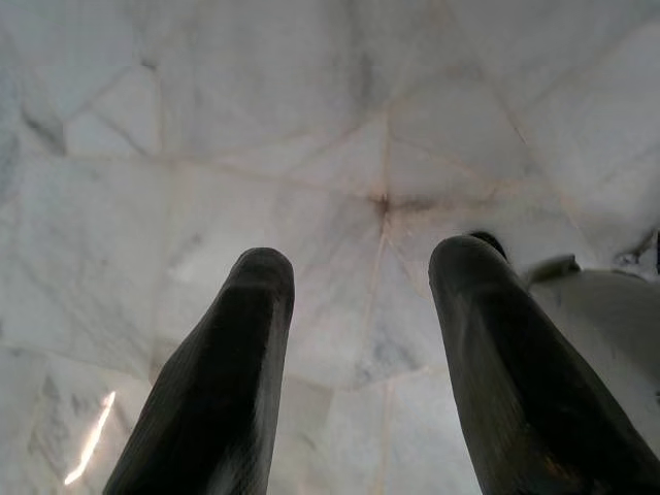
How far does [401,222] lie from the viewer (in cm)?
63.1

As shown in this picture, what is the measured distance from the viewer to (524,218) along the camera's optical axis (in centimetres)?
59.4

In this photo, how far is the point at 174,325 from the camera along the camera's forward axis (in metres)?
0.745

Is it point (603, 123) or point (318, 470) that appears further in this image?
point (318, 470)

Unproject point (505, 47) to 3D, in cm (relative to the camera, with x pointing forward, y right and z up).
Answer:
(57.6, 24.7, 28.3)

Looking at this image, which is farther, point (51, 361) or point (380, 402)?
point (51, 361)

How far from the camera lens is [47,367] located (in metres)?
0.830

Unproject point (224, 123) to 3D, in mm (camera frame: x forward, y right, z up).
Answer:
(674, -173, 204)

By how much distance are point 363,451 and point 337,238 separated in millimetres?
357

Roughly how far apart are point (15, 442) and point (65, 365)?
218 millimetres

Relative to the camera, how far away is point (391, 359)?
65.8cm

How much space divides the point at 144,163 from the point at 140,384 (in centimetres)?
41.2

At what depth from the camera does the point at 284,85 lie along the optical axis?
64.5 centimetres

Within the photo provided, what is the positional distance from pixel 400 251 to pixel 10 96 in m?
0.840

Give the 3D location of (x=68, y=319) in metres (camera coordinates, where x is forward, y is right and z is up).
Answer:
(0.809, -0.514, -0.138)

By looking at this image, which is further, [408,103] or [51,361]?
[51,361]

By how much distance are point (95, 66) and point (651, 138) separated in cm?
92.8

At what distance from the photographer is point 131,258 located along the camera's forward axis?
758 millimetres

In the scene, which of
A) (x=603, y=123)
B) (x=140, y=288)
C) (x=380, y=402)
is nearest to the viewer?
(x=603, y=123)

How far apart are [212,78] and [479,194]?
459 mm

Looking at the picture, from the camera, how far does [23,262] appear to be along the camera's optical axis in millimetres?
826

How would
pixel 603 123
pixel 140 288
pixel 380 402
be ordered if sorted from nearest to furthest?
1. pixel 603 123
2. pixel 380 402
3. pixel 140 288

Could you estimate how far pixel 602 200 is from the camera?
1.877ft
